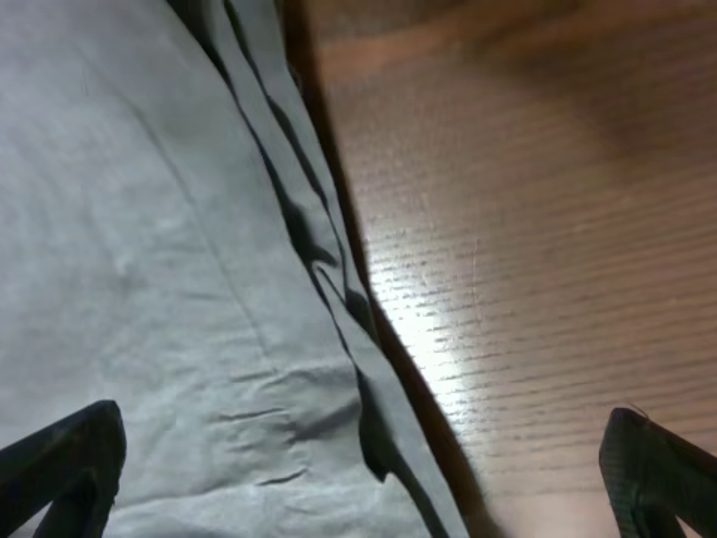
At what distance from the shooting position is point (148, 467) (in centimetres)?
21.3

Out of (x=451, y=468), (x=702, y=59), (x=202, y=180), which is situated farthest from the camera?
(x=451, y=468)

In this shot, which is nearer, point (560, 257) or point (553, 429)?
point (560, 257)

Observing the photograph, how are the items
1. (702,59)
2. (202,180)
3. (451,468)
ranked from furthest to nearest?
(451,468), (202,180), (702,59)

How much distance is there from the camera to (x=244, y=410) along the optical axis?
0.636 ft

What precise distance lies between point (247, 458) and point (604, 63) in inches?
7.54

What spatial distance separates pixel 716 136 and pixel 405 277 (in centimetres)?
9.9

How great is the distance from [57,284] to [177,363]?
0.177 ft

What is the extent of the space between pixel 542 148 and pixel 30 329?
20.2 centimetres

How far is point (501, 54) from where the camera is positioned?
0.444 feet

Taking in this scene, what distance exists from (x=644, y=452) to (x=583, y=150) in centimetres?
9.1

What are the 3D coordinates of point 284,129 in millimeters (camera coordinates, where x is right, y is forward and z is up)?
(-23, 151, 44)

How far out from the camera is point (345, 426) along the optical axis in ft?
0.618

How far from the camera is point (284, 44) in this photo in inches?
5.60

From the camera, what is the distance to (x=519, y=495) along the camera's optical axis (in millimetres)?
191

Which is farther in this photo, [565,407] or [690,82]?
[565,407]

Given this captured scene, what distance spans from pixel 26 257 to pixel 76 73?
73 mm

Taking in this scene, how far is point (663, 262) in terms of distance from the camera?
5.93 inches

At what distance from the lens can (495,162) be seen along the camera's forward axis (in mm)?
146

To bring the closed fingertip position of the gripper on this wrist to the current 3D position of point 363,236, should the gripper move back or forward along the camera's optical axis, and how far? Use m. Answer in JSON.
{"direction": "forward", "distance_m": 0.066}

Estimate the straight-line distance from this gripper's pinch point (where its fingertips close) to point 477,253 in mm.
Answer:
83

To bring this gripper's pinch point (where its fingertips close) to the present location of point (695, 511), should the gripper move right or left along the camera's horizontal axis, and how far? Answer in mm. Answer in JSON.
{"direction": "right", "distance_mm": 48}

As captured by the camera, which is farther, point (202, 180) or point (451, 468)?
point (451, 468)

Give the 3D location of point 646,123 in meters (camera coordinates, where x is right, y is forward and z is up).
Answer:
(0.082, 0.137, 0.042)

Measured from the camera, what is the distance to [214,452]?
0.205m

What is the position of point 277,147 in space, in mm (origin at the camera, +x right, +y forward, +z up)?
(-26, 154, 39)

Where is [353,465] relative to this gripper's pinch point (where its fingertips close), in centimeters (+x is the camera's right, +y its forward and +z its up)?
(-0.3, 10.0, -4.5)
